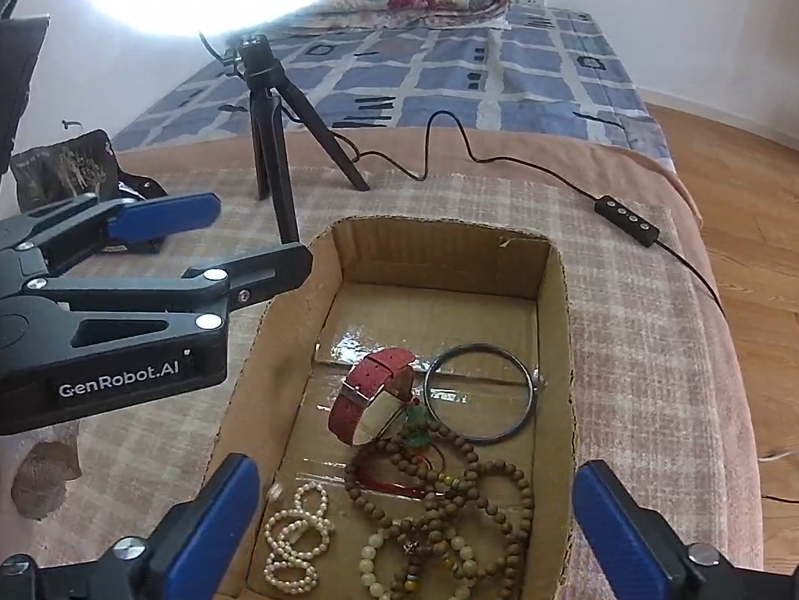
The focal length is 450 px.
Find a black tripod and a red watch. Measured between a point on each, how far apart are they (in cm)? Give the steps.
Black tripod: pixel (269, 85), depth ≈ 30.2 cm
Red watch: pixel (385, 370), depth ≈ 23.7 cm
Gap across the image ≈ 23.9 cm
Depth gap = 30.2 − 23.7 = 6.5 cm
Total distance = √(gap across the image² + depth gap²) = √(23.9² + 6.5²) = 24.8 cm
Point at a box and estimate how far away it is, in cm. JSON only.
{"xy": [417, 285], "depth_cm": 34.0}
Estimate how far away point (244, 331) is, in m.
0.335
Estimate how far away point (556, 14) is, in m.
1.018
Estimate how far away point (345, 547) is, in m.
0.228
